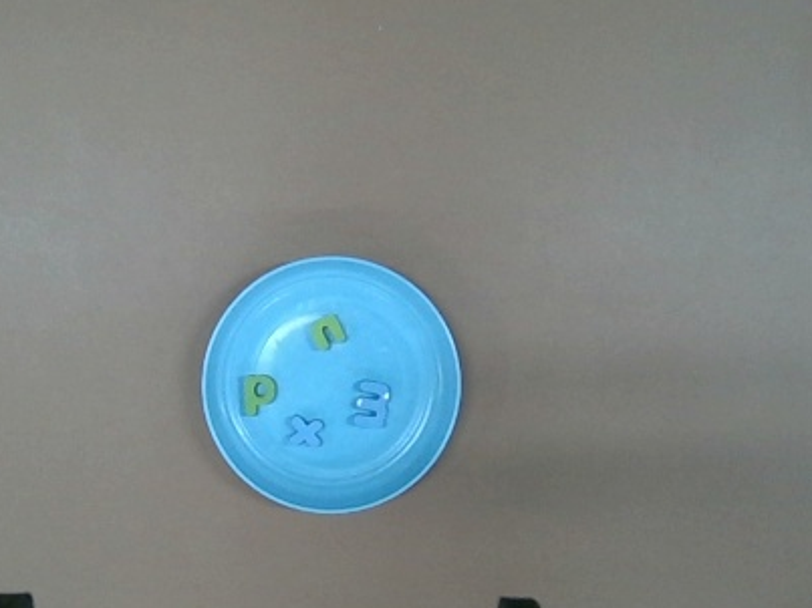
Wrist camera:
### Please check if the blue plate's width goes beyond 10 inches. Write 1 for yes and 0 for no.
0

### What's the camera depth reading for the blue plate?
24.5 inches

